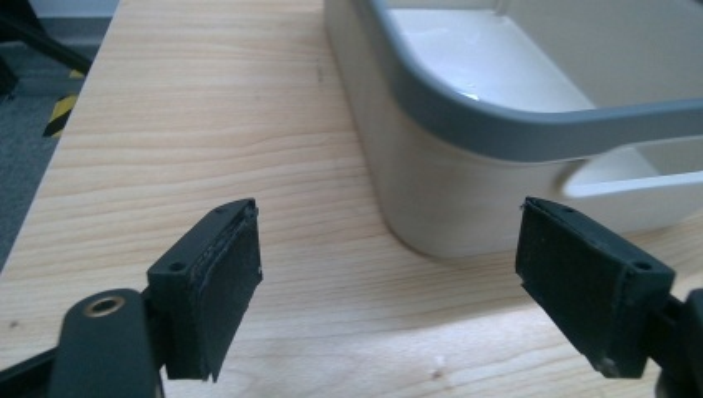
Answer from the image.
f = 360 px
Q1. For the surface at (677, 85) and the surface at (52, 45), whose distance to the camera is larger?
A1. The surface at (52, 45).

Q2. For the surface at (226, 77) and the surface at (344, 224), whose distance to the camera is larger?
A2. The surface at (226, 77).

Q3. For the surface at (173, 136) and the surface at (237, 45), whose distance to the camera is larger?
A3. The surface at (237, 45).

Q4. How much distance lies between the surface at (226, 77) and the surface at (677, 85), point to point? Round it.
A4. 27 centimetres.

Q5. Report the depth value at the surface at (184, 183). Round it.
A5. 18 centimetres.

Q6. How far is the surface at (184, 183) away from the surface at (173, 136)? Round it.
A6. 4 centimetres.

